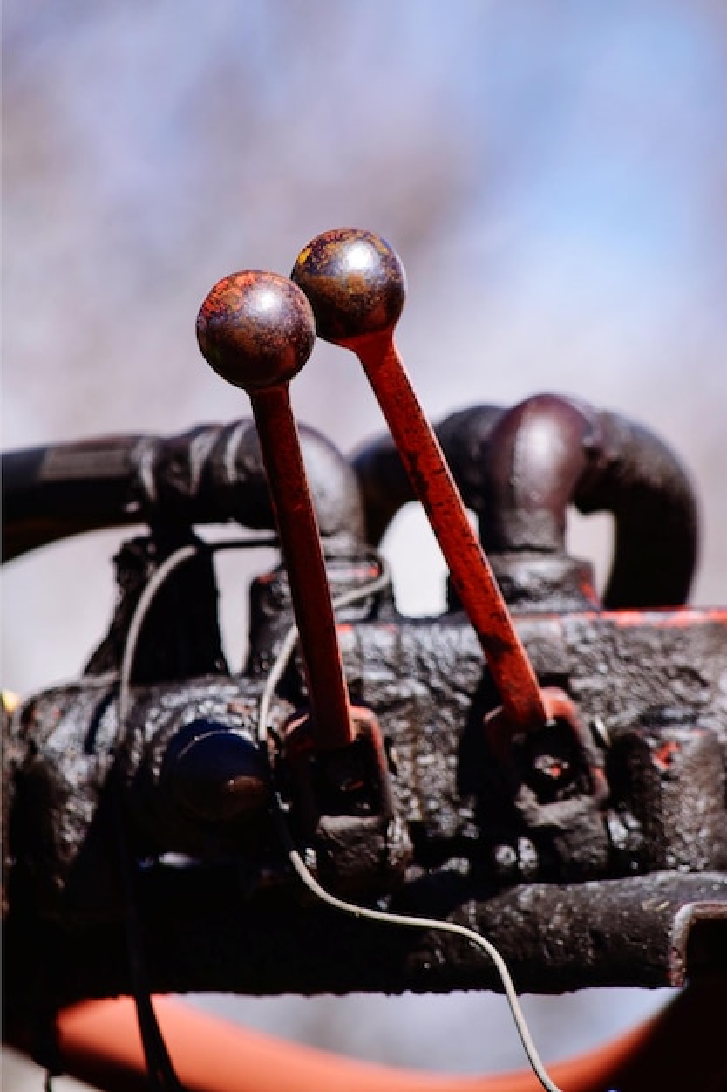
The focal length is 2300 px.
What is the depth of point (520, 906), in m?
0.788
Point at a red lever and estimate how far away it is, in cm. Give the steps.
Position in the image: (368, 330)
Endpoints: (330, 232), (536, 724)
Span in pixels = sqrt((536 - 330)^2 + (724 - 232)^2) = 533 px
True span ≈ 16.0 cm
Distance from the camera = focal length * true span / span in pixels = 2300 * 16.0 / 533 = 69.0 cm
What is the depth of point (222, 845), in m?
0.794
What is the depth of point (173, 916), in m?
0.838
